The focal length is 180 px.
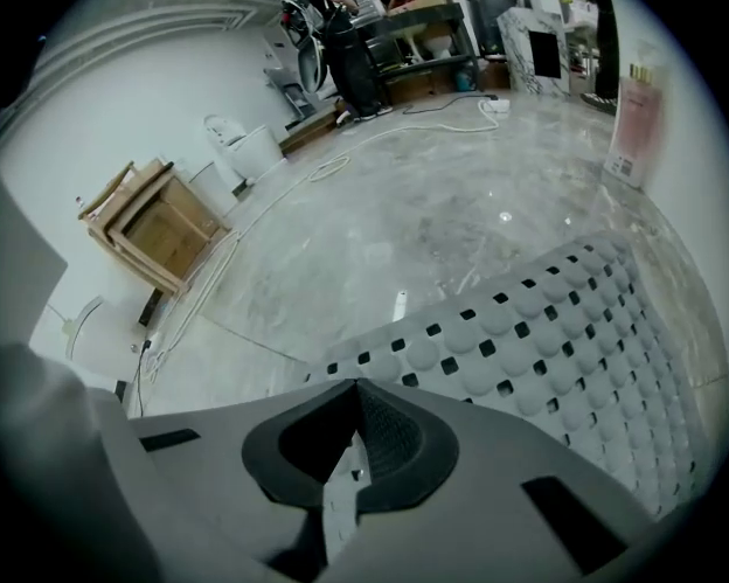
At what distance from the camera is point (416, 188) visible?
26.7 cm

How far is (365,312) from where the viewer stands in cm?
18.0

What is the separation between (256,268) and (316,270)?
18.4 cm

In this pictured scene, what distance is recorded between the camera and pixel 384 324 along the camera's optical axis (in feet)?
0.54

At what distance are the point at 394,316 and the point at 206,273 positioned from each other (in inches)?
27.71

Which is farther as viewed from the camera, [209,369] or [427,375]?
[209,369]

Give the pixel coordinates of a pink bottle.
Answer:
(637, 112)

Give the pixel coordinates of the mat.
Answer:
(539, 352)

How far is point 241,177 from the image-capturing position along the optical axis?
1.61 m

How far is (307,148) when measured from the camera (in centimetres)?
123.5

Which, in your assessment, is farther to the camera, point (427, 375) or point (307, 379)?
point (307, 379)

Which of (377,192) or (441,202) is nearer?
(441,202)

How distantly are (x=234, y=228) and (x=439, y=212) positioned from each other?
842mm

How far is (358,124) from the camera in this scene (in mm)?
1096

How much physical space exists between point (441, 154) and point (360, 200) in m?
0.21

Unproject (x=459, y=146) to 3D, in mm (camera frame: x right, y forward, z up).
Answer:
(219, 305, 329)

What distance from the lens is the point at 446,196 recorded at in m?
0.23

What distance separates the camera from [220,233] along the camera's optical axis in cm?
80.6

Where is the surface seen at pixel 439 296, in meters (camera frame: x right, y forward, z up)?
(0.070, 0.157, -0.004)

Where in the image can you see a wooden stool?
(153,226)
